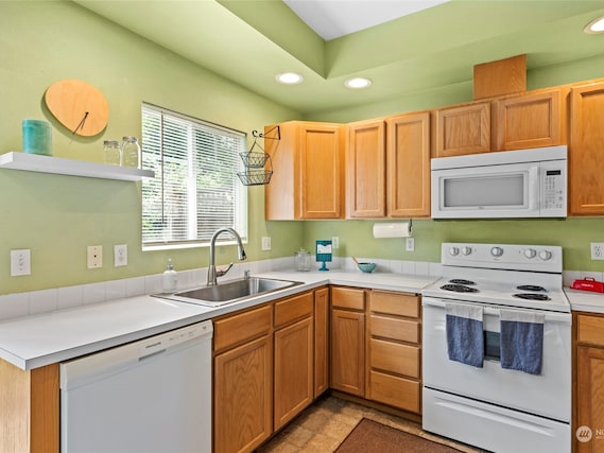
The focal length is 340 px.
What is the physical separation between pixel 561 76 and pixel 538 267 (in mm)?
1309

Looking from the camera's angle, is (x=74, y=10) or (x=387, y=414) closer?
(x=74, y=10)

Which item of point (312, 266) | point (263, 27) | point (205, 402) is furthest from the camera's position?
point (312, 266)

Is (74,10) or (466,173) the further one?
(466,173)

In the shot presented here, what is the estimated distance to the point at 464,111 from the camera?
2.28 m

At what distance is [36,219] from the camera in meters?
1.60

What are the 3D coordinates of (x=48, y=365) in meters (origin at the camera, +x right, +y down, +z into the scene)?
(-0.80, 0.44, 1.11)

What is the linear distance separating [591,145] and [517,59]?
2.33 feet

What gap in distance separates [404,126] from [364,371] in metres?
1.83

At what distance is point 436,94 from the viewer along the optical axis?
2.71m

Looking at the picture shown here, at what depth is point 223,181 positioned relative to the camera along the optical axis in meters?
2.65

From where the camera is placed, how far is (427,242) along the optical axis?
2740 millimetres

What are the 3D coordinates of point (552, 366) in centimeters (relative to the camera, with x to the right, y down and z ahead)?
(132, 74, 174)

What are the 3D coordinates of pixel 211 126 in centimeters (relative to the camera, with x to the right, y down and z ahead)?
(-65, -72, 249)

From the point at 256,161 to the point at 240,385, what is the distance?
5.65 feet

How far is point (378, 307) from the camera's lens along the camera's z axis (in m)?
2.33

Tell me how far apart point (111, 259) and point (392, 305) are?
1.72m

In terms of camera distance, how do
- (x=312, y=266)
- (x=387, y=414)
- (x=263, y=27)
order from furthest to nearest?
(x=312, y=266) → (x=387, y=414) → (x=263, y=27)

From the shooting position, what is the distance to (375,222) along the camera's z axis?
9.85 ft

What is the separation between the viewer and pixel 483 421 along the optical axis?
192 centimetres

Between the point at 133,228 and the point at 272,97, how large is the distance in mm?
1638

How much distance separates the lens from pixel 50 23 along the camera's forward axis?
1.65 m

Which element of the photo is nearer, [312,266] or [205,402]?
[205,402]
